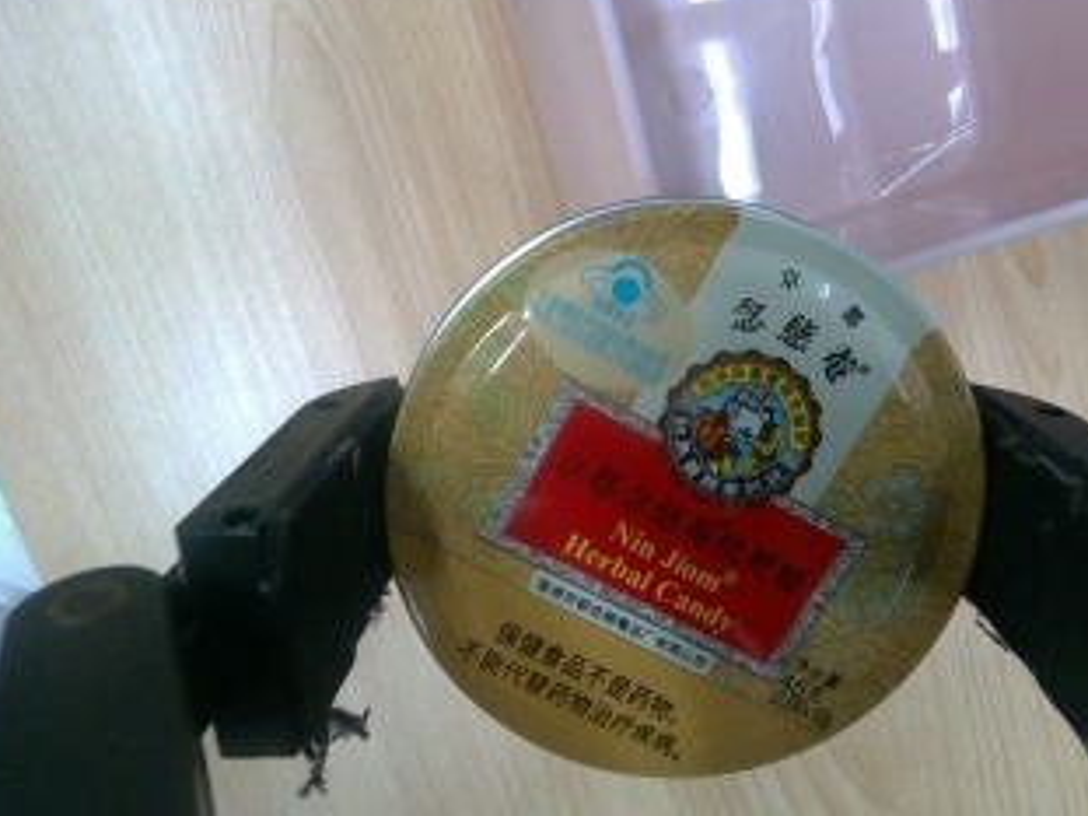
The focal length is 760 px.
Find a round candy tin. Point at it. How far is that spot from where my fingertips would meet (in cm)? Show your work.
Where the fingertips would meet: pixel (657, 439), depth: about 11.2 cm
Round candy tin: pixel (687, 474), depth: about 8.2 cm
Forward = object depth - fingertip depth = 8.2 - 11.2 = -3.0 cm
Right of the fingertips: about 0.1 cm
Down from the fingertips: about 0.2 cm
Total distance = sqrt(forward^2 + right^2 + down^2) = sqrt((-3.0)^2 + 0.1^2 + 0.2^2) = 3.0 cm
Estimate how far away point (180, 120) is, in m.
0.224
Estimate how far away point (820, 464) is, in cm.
8.2
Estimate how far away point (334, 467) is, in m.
0.076
